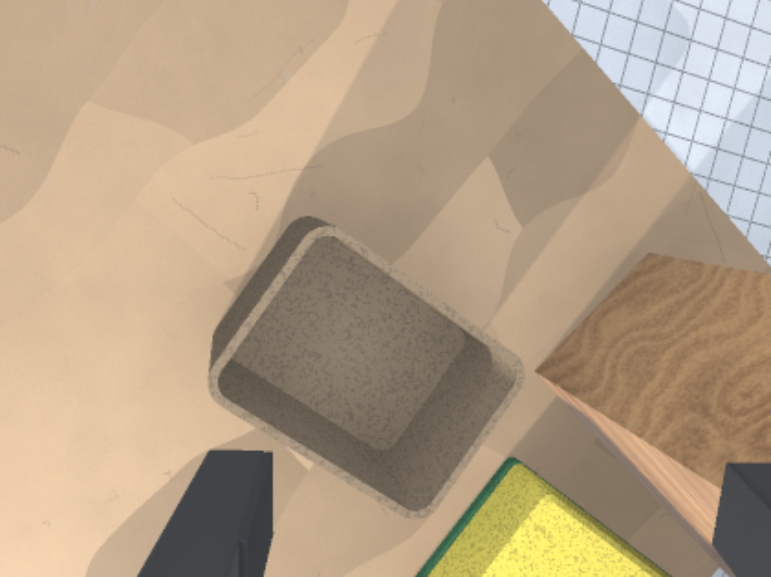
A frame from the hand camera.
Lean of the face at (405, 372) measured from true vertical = 90 deg
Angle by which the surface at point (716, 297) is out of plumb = 0 deg
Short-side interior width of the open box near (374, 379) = 0.055 m
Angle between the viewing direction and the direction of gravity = 15 deg
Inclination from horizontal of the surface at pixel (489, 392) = 90 deg
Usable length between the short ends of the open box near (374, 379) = 0.077 m
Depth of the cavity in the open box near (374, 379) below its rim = 0.050 m
